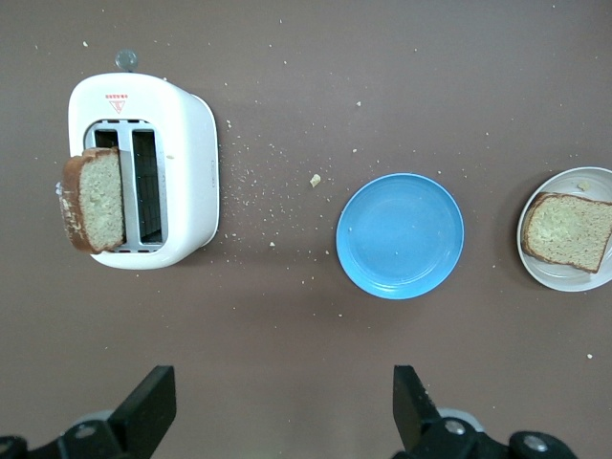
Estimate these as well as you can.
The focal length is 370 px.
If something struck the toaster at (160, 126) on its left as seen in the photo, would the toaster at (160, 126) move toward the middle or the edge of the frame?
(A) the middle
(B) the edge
A
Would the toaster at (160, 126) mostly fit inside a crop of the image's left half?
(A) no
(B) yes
B
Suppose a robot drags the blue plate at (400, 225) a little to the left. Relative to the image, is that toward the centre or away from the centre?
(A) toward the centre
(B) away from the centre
A
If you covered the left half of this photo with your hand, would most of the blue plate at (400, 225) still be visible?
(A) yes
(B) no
A
